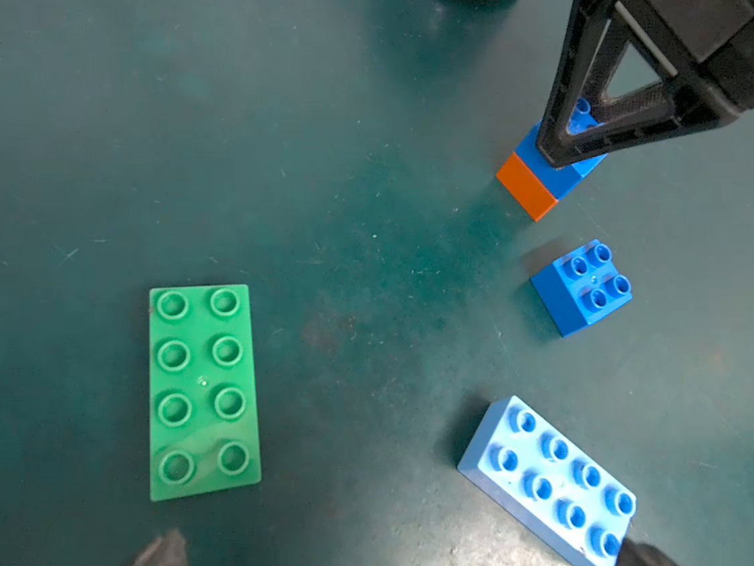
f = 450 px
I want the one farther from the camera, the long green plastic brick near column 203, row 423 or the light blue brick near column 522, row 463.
light blue brick
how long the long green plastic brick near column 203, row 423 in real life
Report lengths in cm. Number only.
6
